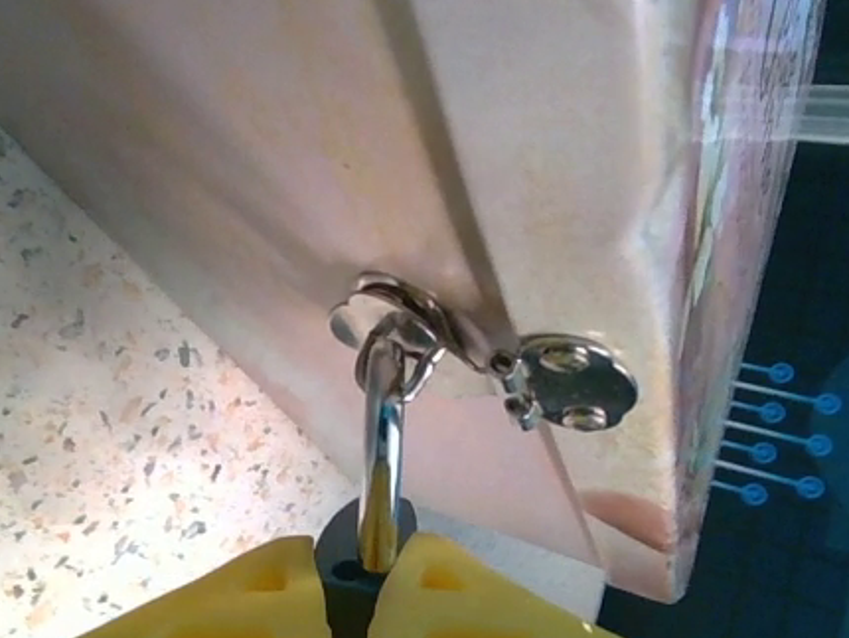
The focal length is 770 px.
Operator: What's the horizontal offset of the clasp @ [399, 315] from the tool tip in this view? I need it in m.
Robot: right: 0.005 m
Operator: Moving forward 0.02 m along where it's aimed, does the hand stay short of the clasp @ [399, 315]?
A: No
B: Yes
Robot: A
